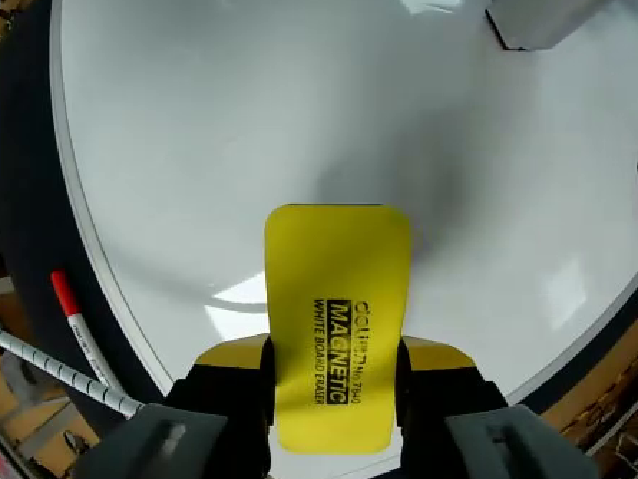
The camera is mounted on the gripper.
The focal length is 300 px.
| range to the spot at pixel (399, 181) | 16.6cm |
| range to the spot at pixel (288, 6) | 15.5cm |
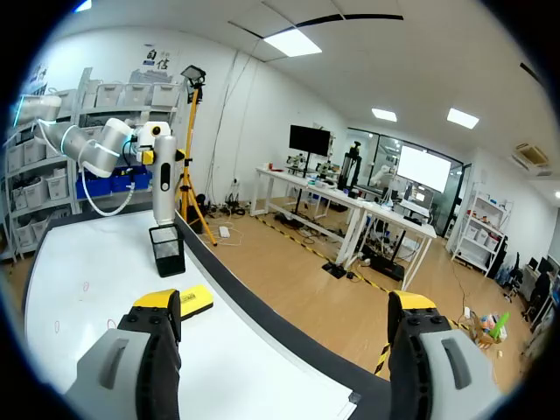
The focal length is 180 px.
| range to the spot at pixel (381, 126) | 464.6cm |
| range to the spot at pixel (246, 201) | 329.6cm |
